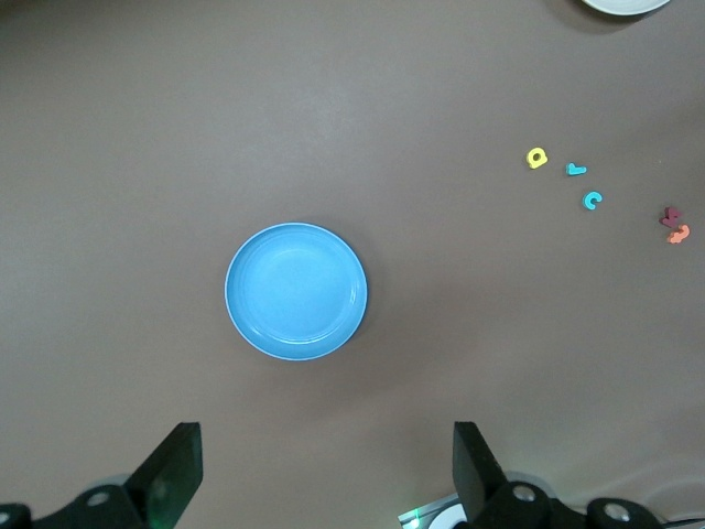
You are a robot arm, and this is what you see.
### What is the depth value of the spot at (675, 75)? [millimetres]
578

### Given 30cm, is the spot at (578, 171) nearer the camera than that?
no

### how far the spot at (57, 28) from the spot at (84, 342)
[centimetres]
42.5

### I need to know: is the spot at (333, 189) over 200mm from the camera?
yes

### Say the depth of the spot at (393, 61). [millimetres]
564

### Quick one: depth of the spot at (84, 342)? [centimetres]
62.4

